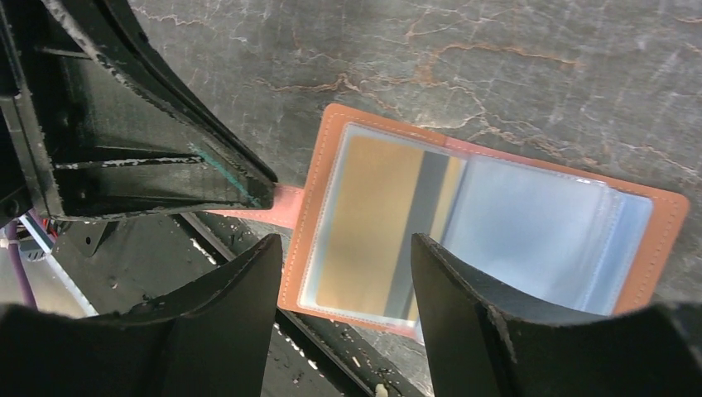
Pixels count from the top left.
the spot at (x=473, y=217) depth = 6.6in.
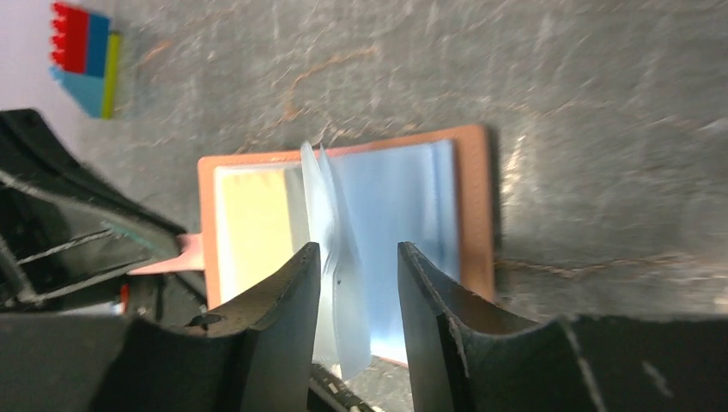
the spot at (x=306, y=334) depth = 4.1in.
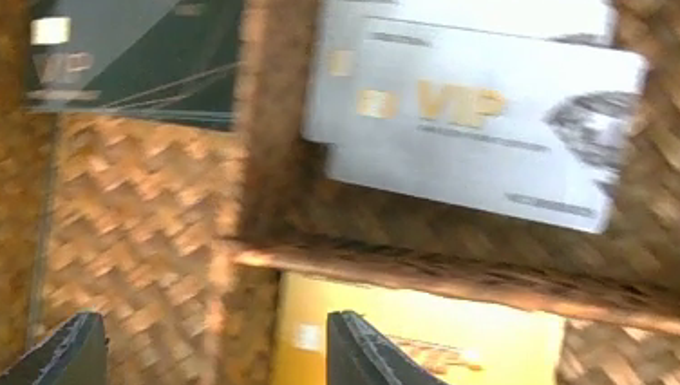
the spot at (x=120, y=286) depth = 11.8in.
